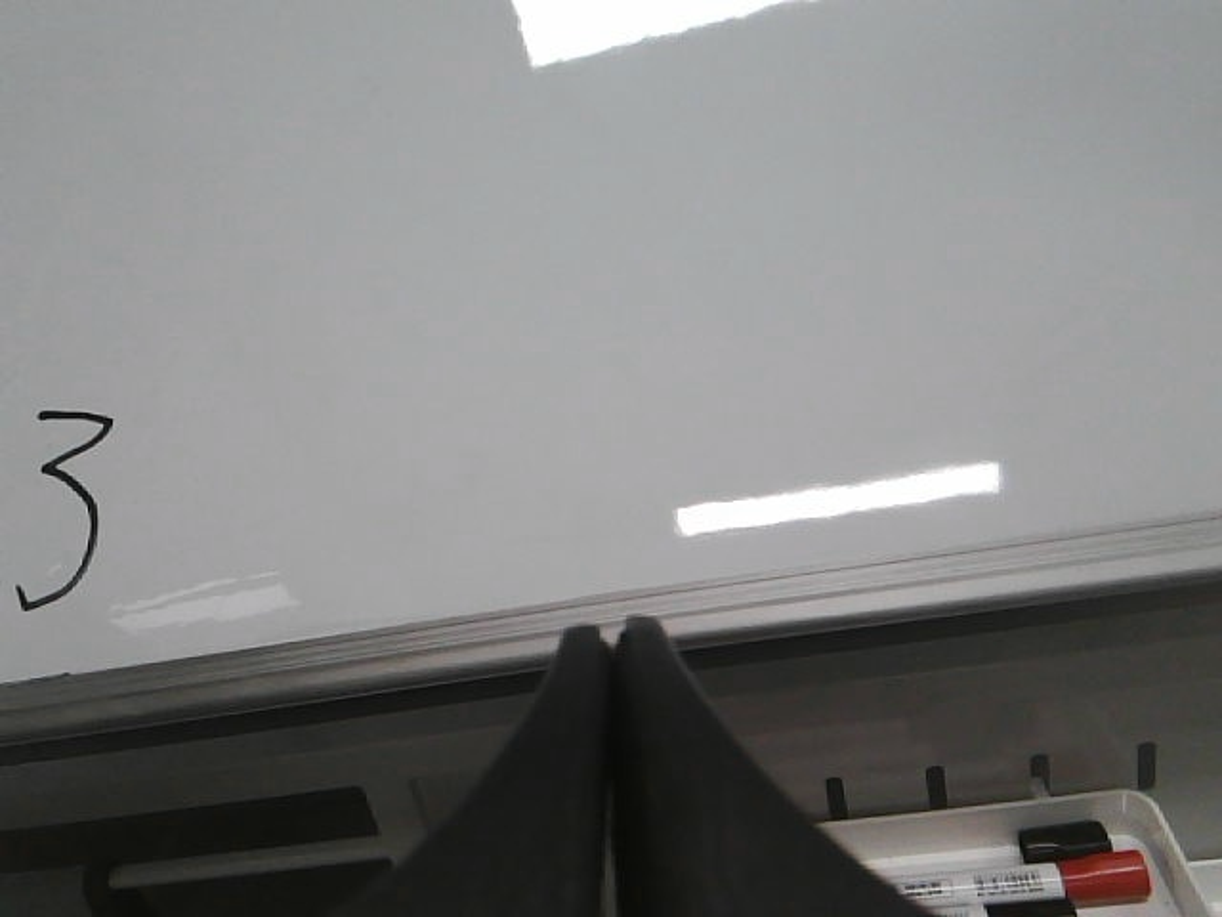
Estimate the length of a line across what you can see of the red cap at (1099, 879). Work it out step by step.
Real size ≈ 3.1 cm
Opposite edges: (1065, 884), (1148, 874)
Size in the image = √((1148 − 1065)² + (884 − 874)²) = 84 px
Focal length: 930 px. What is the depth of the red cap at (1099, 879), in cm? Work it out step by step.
Depth = focal length × real size ÷ size in the image = 930 × 3.1 ÷ 84 = 34.3 cm
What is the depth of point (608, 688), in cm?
9.6
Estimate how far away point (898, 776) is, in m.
0.38
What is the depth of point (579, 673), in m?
0.10
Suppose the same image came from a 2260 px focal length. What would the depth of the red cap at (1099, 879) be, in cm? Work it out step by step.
Depth = focal length × real size ÷ size in the image = 2260 × 3.1 ÷ 84 = 83.4 cm
